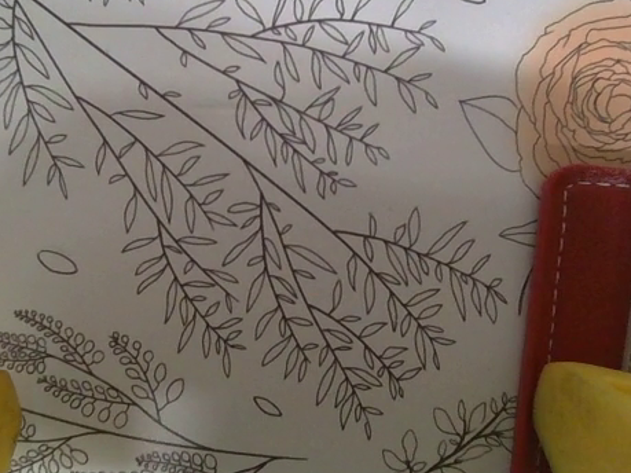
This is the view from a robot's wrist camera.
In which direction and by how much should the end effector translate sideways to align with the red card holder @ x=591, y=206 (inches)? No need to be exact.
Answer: Right 2 inches
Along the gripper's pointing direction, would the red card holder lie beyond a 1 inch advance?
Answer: No
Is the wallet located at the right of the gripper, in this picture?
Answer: Yes
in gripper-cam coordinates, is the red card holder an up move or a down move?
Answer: Up
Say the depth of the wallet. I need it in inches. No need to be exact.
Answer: 4 inches
